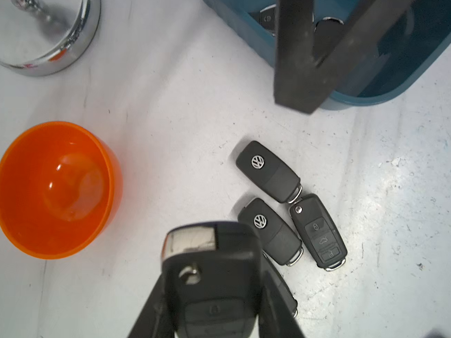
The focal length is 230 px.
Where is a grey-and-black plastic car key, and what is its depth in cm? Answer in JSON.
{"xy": [281, 243], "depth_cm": 22.0}
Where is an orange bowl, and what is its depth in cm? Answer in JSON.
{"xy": [57, 181], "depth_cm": 24.0}
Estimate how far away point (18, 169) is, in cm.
21.8
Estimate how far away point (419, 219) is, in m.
0.228
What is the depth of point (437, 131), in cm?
23.3
